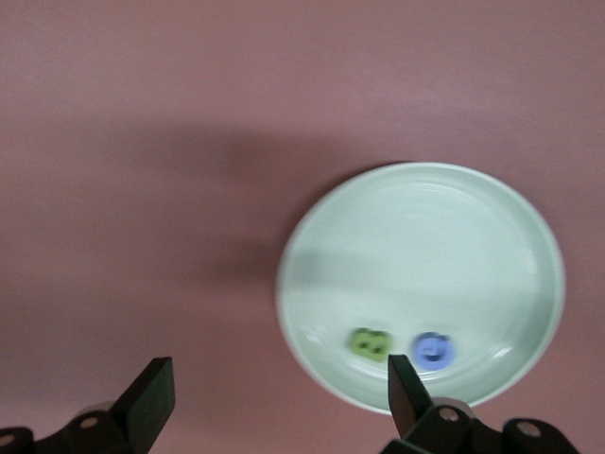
Operator: how long is the thing, the green letter seen at <371, 343>
Robot: 3.3 cm
Operator: I'm curious how wide the green letter seen at <371, 343> is.
Robot: 2.3 cm
Operator: How far does the blue letter seen at <434, 349> sit from the green letter seen at <371, 343>?
Robot: 4.9 cm
